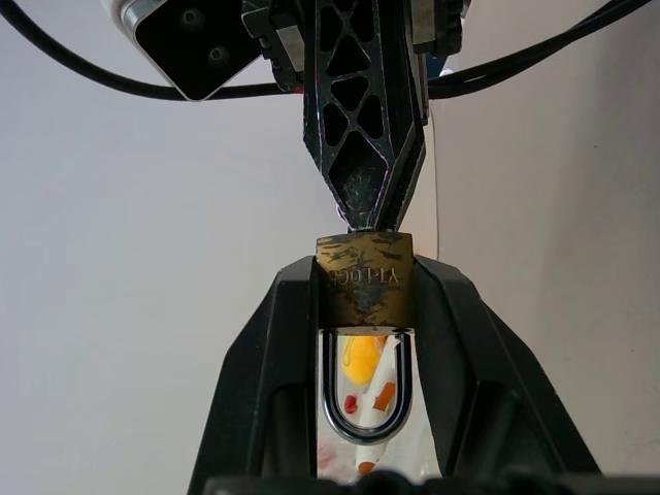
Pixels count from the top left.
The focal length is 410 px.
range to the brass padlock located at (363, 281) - 0.09 m
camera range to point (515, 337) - 0.07 m
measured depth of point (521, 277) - 0.27 m
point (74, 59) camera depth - 0.13 m
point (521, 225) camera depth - 0.29 m
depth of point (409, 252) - 0.09 m
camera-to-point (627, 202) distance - 0.19 m
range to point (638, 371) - 0.16 m
